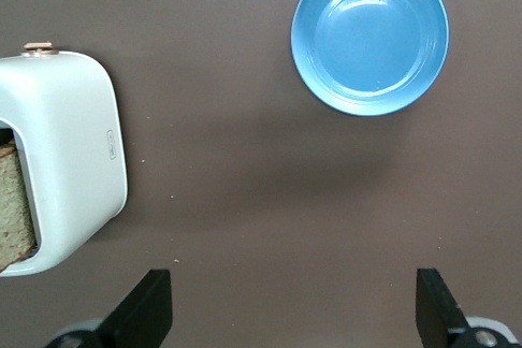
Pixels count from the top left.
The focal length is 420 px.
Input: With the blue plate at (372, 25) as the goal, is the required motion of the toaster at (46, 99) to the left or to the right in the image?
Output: right
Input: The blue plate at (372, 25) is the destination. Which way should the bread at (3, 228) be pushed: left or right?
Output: right
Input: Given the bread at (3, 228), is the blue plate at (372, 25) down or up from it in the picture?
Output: up
